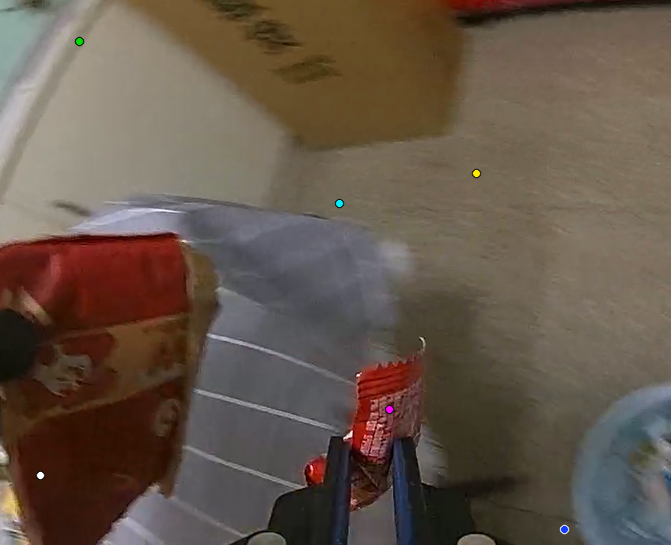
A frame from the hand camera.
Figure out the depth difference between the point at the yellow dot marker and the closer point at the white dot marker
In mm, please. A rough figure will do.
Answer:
943
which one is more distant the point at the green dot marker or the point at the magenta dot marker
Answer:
point at the green dot marker
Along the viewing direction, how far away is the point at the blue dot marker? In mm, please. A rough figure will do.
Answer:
685
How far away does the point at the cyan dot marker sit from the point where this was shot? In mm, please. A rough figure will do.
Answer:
1281
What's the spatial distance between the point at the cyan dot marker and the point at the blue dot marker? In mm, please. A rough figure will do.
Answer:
939
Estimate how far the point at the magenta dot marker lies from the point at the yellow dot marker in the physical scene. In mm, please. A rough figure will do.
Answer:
1028
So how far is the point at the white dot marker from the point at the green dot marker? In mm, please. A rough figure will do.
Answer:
1024
